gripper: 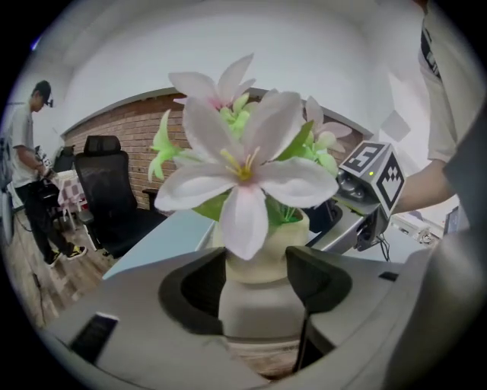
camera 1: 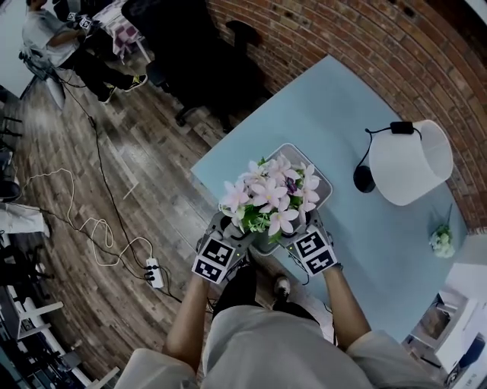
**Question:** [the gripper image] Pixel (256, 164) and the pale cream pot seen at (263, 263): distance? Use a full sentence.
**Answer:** Measured point to point, pixel (256, 164) and the pale cream pot seen at (263, 263) are 8.1 centimeters apart.

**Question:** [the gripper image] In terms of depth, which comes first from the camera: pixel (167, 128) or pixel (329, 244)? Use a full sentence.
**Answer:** Of pixel (167, 128) and pixel (329, 244), the lower depth value goes to pixel (329, 244).

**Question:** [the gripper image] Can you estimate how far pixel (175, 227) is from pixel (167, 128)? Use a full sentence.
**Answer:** The straight-line distance between pixel (167, 128) and pixel (175, 227) is 85.5 centimeters.

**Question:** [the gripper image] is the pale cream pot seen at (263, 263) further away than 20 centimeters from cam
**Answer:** no

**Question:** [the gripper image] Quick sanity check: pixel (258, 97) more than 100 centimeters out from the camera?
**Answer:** no

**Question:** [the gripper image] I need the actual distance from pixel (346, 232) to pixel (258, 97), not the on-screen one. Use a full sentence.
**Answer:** The distance from pixel (346, 232) to pixel (258, 97) is 90.9 centimeters.

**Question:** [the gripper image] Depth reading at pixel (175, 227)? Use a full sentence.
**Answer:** The distance between the lens and pixel (175, 227) is 27.1 centimeters.

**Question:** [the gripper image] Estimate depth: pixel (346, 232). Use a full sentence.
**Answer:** The depth of pixel (346, 232) is 9.2 centimeters.

